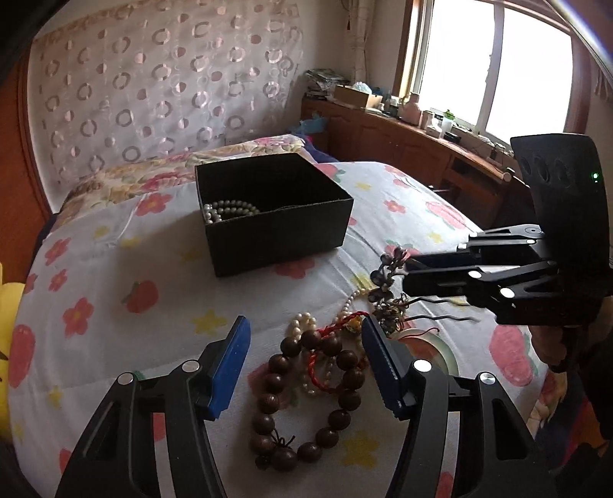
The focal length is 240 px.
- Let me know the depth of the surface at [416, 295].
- 138 mm
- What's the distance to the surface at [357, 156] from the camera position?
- 1622 mm
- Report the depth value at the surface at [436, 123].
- 1200 mm
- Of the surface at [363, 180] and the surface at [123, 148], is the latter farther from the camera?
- yes
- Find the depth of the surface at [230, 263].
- 186 mm
